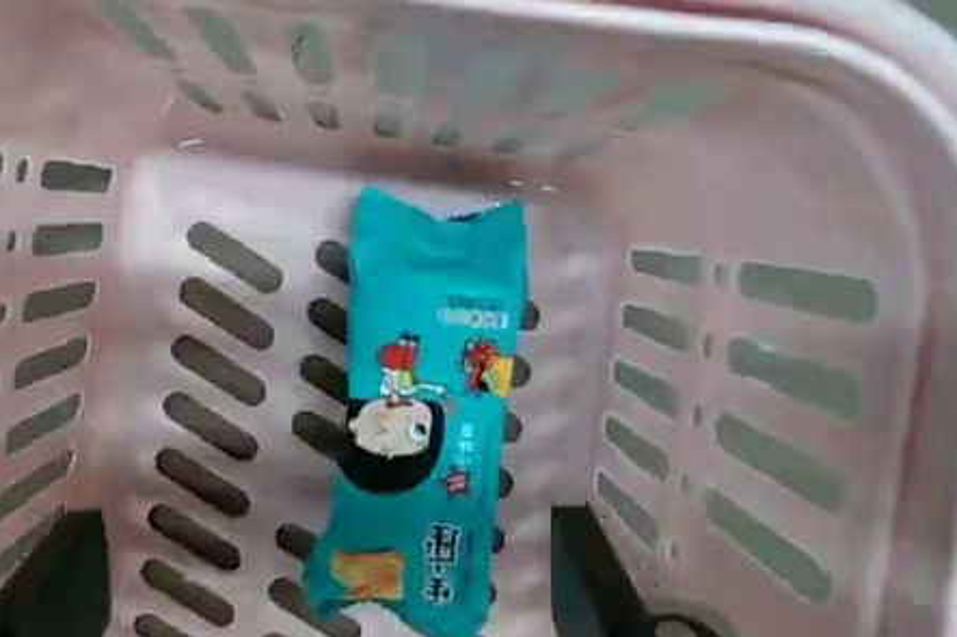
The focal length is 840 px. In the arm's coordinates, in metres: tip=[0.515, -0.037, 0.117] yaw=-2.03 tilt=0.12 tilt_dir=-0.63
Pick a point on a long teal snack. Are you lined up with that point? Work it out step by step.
Long teal snack: at (426, 419)
Where the gripper would land: (346, 425)
Gap right in the picture ≈ 0.022 m
Gap up in the picture ≈ 0.001 m
Picture right, in the arm's axes = (cos(yaw), sin(yaw)) = (cos(-2.03), sin(-2.03)) = (-0.443, -0.896)
Picture up, in the arm's axes = (-sin(yaw), cos(yaw)) = (0.896, -0.443)
Move = gap right · picture right + gap up · picture up = 0.022 · (-0.443, -0.896) + 0.001 · (0.896, -0.443) = (-0.009, -0.020) m
New position = tip + move = (0.515, -0.037) + (-0.009, -0.020) = (0.506, -0.057) m
Length of the move = √((-0.009)² + (-0.020)²) = 0.022 m
Lined up (within 0.02 m)? 0.022 ≥ 0.02, so no
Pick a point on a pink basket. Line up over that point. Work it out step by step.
Pink basket: at (927, 74)
Where the gripper would land: (346, 425)
Gap right in the picture ≈ 0.084 m
Gap up in the picture ≈ 0.074 m
Picture right, in the arm's axes = (cos(yaw), sin(yaw)) = (cos(-2.03), sin(-2.03)) = (-0.443, -0.896)
Picture up, in the arm's axes = (-sin(yaw), cos(yaw)) = (0.896, -0.443)
Move = gap right · picture right + gap up · picture up = 0.084 · (-0.443, -0.896) + 0.074 · (0.896, -0.443) = (0.029, -0.108) m
New position = tip + move = (0.515, -0.037) + (0.029, -0.108) = (0.544, -0.145) m
Length of the move = √(0.029² + (-0.108)²) = 0.112 m
Lined up before moving (within 0.02 m)? 0.112 ≥ 0.02, so no
